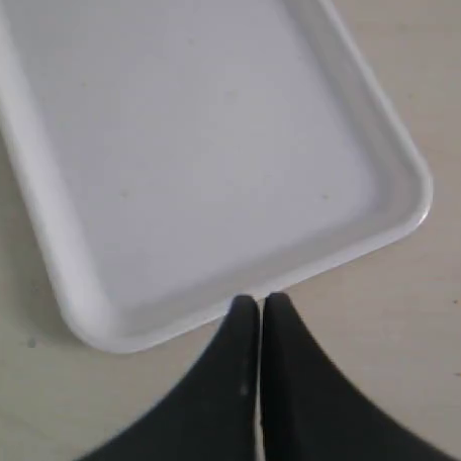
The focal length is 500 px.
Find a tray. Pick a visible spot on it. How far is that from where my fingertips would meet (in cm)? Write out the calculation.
Where the fingertips would meet: pixel (261, 329), depth ≈ 12.0 cm
Tray: pixel (210, 148), depth ≈ 27.5 cm
Ahead = object depth − fingertip depth = 27.5 − 12.0 = 15.5 cm
Right of the fingertips ≈ -2.9 cm
Down from the fingertips ≈ -5.9 cm
Total distance = √(ahead² + right² + down²) = √(15.5² + (-2.9)² + (-5.9)²) = 16.8 cm
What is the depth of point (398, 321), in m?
0.250
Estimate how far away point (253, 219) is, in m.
0.263
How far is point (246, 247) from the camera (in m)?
0.258
